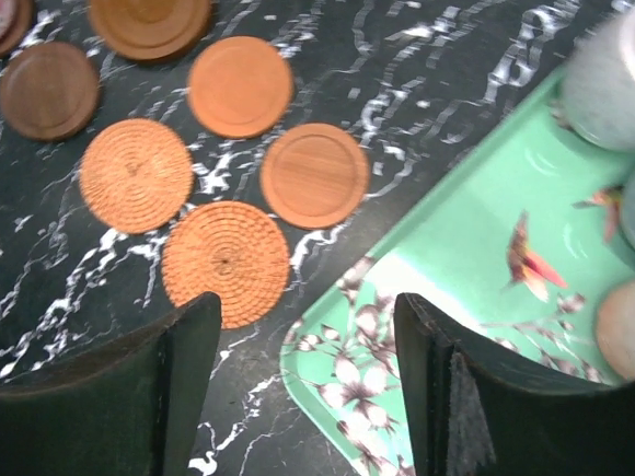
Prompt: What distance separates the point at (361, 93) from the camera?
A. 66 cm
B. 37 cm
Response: B

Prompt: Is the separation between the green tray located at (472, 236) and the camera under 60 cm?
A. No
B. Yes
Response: B

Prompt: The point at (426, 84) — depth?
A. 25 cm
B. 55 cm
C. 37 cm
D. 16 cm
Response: C

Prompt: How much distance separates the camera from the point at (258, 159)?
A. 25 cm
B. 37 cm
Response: B

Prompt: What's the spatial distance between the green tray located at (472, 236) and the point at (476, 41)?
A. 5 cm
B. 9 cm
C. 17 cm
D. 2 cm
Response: C

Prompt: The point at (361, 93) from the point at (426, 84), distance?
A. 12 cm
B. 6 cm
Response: B

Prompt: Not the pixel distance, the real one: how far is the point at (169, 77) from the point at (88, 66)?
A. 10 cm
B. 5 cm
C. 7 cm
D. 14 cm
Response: C

